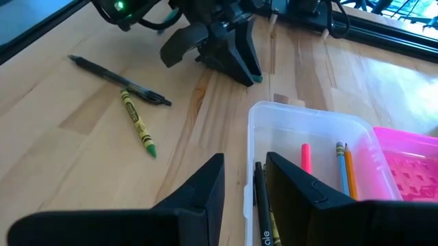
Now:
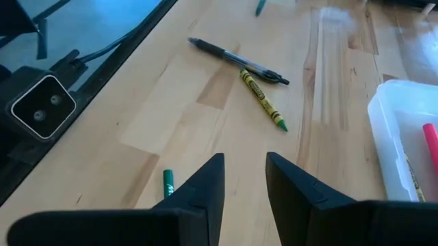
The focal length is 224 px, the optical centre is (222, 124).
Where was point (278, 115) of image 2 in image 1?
[148, 139]
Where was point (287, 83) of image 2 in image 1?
[170, 104]
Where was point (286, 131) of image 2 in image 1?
[154, 156]
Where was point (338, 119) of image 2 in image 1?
[217, 140]
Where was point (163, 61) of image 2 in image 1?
[31, 81]
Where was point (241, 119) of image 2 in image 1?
[107, 144]
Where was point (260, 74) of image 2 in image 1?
[142, 95]
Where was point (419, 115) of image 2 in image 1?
[298, 136]
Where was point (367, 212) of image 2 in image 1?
on the gripper
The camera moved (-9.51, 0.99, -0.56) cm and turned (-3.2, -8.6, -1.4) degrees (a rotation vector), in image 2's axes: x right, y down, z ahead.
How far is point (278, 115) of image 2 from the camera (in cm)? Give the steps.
In image 1: (148, 139)
Lens distortion: small
With the camera's turn undone = (148, 139) rotated by (3.2, 8.6, 1.4) degrees = (184, 125)
Shift in x = 184 − 278 = -94 px
Pixels from centre = 184 − 222 = -38 px
Depth = (focal length × move right − pixels from centre × move ahead) ÷ shift = (224 × (-9.51) − (-38) × (-0.56)) ÷ (-94) = (-2130.24 − 21.28) ÷ (-94) = -2151.52 ÷ (-94) = 22.9 cm
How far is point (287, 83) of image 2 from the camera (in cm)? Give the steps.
In image 1: (170, 104)
Lens distortion: small
With the camera's turn undone = (170, 104) rotated by (3.2, 8.6, 1.4) degrees = (205, 91)
Shift in x = 205 − 287 = -82 px
Pixels from centre = 205 − 222 = -17 px
Depth = (focal length × move right − pixels from centre × move ahead) ÷ shift = (224 × (-9.51) − (-17) × (-0.56)) ÷ (-82) = (-2130.24 − 9.52) ÷ (-82) = -2139.76 ÷ (-82) = 26.1 cm
